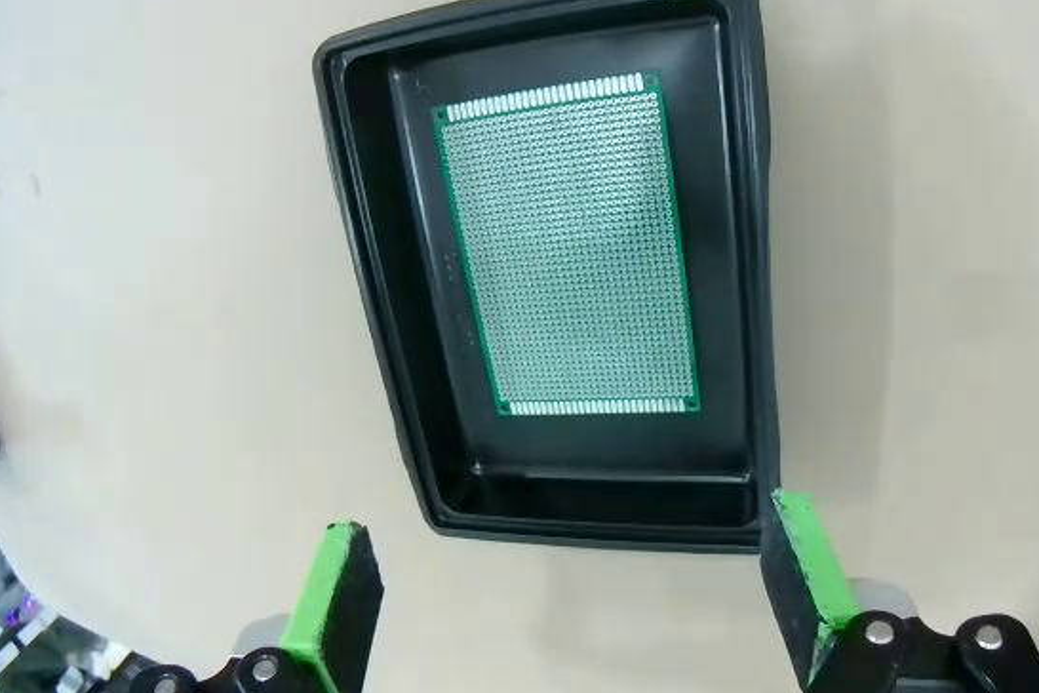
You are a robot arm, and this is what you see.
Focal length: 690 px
Q1. Compute the depth of the perforated green board in camera coordinates.
A1. 9.1 inches

Q2. what length is the perforated green board
A2. 4.6 inches

